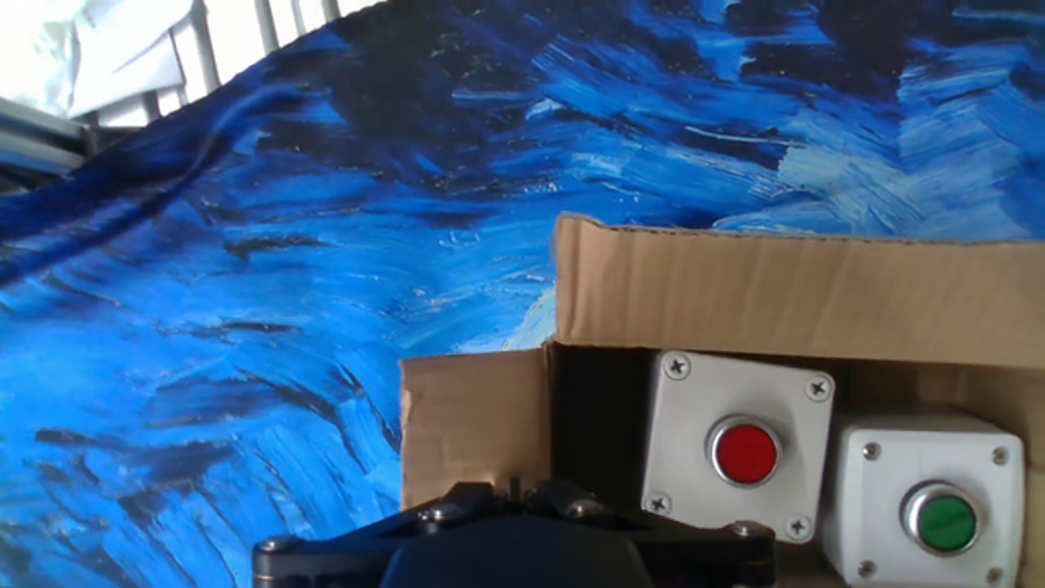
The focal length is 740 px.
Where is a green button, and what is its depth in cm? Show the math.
Position in the image: (949, 516)
Opposite edges: (918, 524), (977, 524)
Size in the image = 977 - 918 = 59 px
True size ≈ 2.1 cm
Distance = focal length × true size / size in the image = 740 × 2.1 / 59 = 26.3 cm
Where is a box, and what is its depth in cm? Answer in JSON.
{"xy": [908, 316], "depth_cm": 23.1}
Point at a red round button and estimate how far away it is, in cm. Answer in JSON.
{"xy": [745, 449], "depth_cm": 25.7}
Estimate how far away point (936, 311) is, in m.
0.23
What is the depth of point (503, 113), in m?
0.41
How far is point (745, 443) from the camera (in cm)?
25.7
